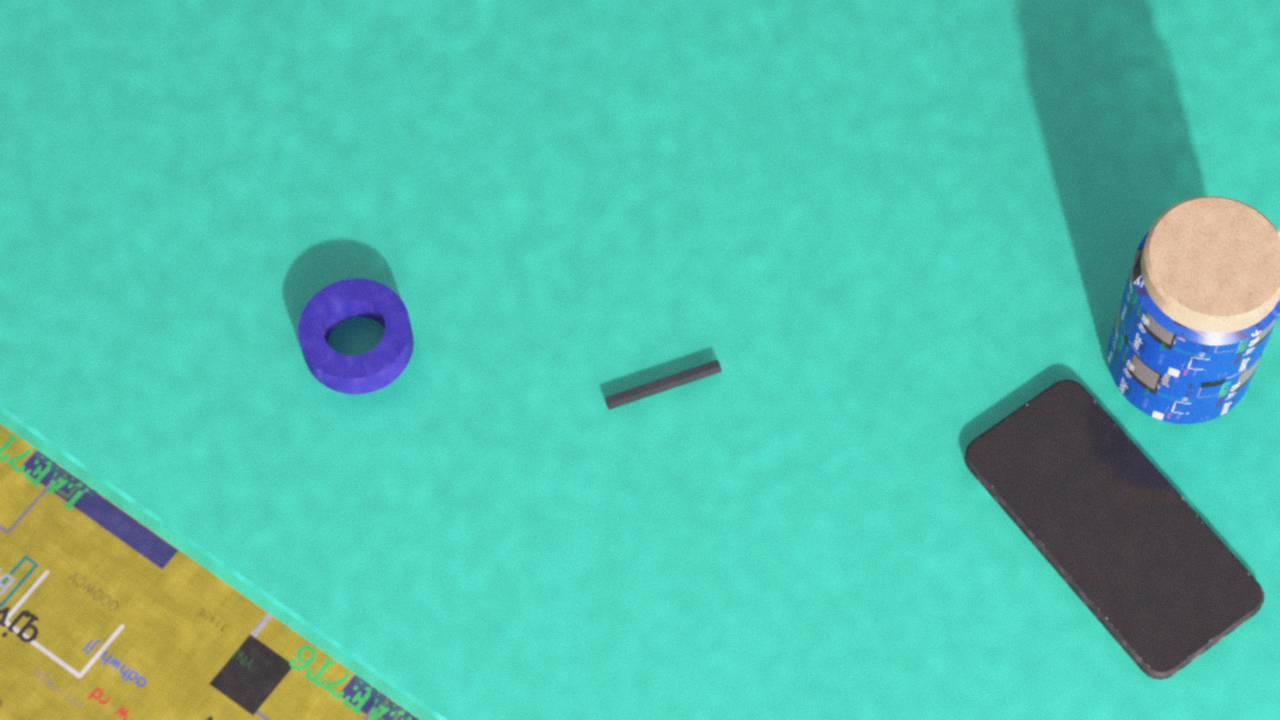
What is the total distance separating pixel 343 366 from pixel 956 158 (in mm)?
345

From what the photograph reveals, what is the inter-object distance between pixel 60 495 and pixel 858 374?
1.07m

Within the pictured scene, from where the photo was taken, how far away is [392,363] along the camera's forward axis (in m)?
1.36

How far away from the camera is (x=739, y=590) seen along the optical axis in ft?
4.35

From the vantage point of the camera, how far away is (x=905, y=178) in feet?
4.68

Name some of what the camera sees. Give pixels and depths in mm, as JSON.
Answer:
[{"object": "jar", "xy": [1197, 310], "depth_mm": 1258}, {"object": "phone", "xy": [1114, 529], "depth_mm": 1326}]

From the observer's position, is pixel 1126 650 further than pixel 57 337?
No

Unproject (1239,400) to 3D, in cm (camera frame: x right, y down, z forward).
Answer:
(30.4, 2.1, 135.7)

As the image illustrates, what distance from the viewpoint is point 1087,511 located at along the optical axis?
133.1 cm

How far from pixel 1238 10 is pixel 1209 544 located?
32.2 centimetres

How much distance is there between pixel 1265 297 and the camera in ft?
4.13

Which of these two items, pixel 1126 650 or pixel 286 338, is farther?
pixel 286 338

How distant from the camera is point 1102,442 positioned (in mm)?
1347

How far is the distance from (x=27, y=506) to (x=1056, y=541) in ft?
3.86

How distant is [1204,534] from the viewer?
1.32 meters

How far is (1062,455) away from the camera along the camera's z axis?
1.34 metres

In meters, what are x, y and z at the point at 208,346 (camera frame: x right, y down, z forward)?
(-0.224, -0.007, 1.391)
